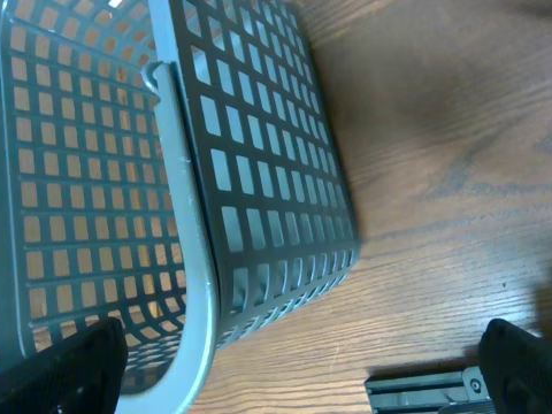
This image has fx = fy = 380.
Q: Camera frame question: should the TCP go up or down to point at the basket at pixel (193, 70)? Use a full sentence.
A: Seen from the hand camera, aiming at the basket calls for a shift up.
Q: Whether the basket is to the gripper's right.
A: no
Q: Give the along-axis distance from the fingertip plane to the basket. Use a full sentence.
A: Ignoring sideways offset, the basket is ahead of the fingertips along the gripper's axis by 14.9 cm.
